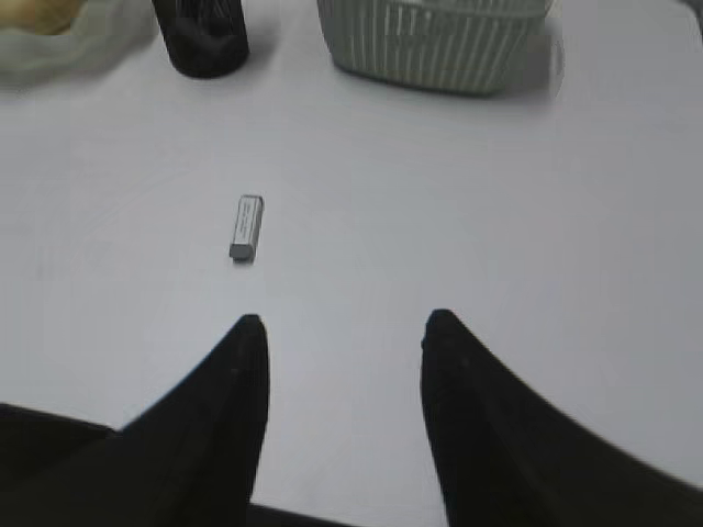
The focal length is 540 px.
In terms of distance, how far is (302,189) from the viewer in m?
0.427

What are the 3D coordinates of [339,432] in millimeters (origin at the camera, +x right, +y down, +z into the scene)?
(-8, 113, 325)

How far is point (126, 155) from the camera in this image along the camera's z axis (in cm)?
44.3

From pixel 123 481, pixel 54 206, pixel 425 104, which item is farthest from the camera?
pixel 425 104

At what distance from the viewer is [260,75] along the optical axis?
50.0 cm

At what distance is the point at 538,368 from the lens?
1.143 ft

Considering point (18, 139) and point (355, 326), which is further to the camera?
point (18, 139)

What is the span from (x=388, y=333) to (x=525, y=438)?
0.951ft

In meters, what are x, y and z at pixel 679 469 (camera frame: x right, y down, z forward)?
(0.190, 0.132, 0.316)

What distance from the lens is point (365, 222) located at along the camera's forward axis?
16.15 inches

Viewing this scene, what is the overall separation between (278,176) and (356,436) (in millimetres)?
212

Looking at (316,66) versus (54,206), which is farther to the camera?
(316,66)

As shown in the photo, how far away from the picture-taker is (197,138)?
17.90 inches

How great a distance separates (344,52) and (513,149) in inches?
6.74

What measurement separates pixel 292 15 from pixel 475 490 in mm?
542

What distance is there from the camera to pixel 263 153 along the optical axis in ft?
1.468

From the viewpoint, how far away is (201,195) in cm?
42.2

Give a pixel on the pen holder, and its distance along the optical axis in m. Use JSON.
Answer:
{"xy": [202, 34], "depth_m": 0.466}
